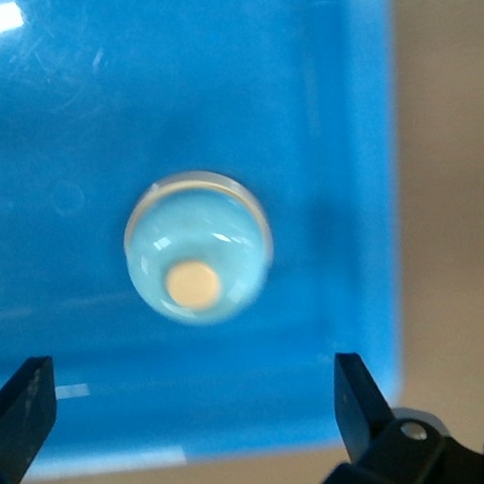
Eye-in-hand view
**Question:** Compute the distance between the fingertips and the blue bell at (198, 260). Use centimeters. No need to be exact.
**Answer:** About 4 cm.

